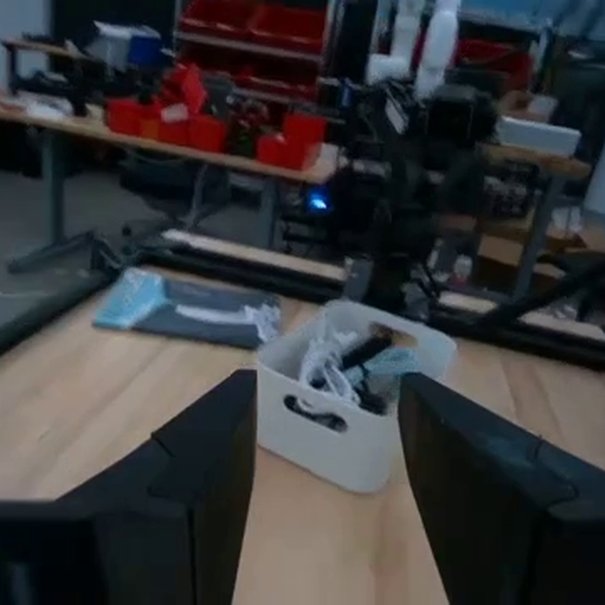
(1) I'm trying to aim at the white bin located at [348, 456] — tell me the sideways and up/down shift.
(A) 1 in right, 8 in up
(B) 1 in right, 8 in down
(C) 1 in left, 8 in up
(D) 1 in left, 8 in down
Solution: (B)
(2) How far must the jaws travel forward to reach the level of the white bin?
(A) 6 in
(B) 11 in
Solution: (B)
